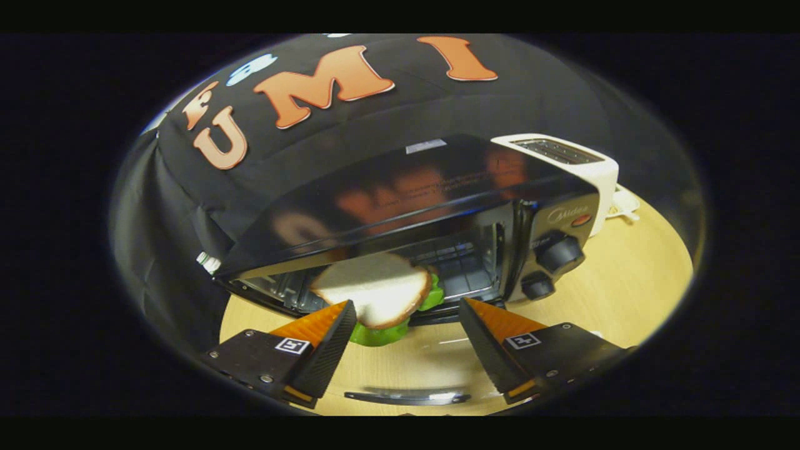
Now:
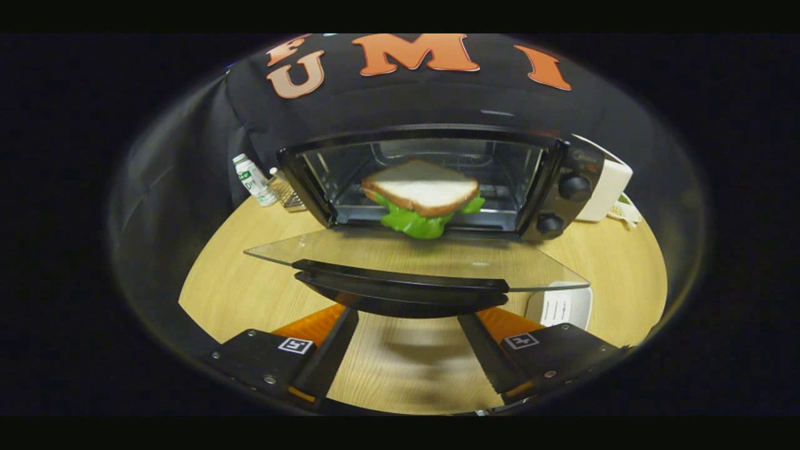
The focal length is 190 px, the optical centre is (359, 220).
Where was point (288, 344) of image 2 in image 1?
on the gripper
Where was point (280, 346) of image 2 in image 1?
on the gripper
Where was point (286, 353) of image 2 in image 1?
on the gripper
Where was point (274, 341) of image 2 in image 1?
on the gripper
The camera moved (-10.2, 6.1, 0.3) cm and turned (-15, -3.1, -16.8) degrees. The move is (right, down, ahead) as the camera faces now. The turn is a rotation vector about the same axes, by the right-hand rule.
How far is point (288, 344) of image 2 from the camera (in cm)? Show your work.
Match in image 1: it moves with the camera, so can't triangulate
Depth: about 7.5 cm
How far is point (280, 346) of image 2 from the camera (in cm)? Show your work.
Match in image 1: it moves with the camera, so can't triangulate
Depth: about 7.2 cm
